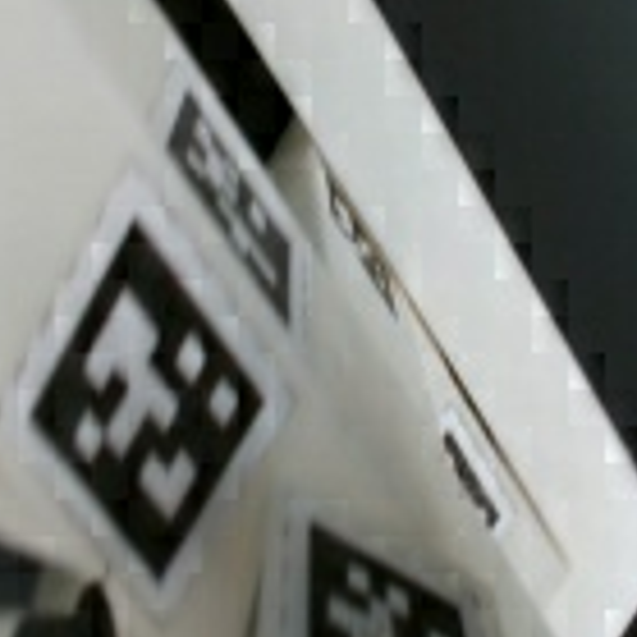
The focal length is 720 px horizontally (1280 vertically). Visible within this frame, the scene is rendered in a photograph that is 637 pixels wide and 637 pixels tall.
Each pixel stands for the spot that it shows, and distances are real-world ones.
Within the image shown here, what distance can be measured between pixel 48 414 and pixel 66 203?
15 millimetres

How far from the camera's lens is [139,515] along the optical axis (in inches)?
3.67

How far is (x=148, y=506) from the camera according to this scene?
0.093 m

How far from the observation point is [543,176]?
190 mm

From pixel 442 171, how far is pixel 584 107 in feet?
0.175

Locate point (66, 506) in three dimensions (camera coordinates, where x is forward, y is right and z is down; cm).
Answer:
(9.3, -3.1, 1.3)

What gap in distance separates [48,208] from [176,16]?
0.313 feet

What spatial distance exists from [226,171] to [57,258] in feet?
0.080

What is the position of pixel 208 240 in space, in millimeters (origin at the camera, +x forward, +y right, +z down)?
(86, -13, -5)

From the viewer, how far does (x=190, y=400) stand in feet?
0.296

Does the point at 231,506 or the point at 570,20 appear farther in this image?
the point at 570,20

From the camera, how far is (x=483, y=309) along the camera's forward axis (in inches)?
6.51

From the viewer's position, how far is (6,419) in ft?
0.295

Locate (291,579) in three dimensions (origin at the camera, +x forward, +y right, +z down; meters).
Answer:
(0.080, -0.003, 0.016)

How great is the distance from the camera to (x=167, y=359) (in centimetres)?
8.9

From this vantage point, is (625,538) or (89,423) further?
(625,538)

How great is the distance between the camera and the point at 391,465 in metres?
0.100

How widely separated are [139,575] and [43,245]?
2.7 centimetres

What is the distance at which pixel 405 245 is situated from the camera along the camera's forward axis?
0.161 meters

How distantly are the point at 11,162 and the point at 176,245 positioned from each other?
0.062 ft

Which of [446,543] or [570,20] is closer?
[446,543]
